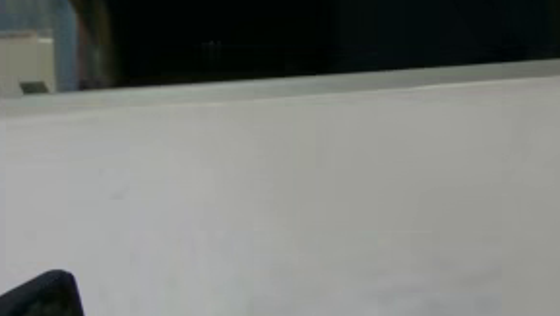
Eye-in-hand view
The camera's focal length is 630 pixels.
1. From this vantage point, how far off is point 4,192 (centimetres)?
Around 62.9 centimetres.
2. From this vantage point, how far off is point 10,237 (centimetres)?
Around 63.1 centimetres.
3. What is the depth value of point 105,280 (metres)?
Around 0.642 metres.
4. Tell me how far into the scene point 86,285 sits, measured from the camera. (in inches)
Around 25.2 inches.
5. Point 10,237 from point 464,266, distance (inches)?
Around 17.7 inches.
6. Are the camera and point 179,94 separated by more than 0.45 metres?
Yes.
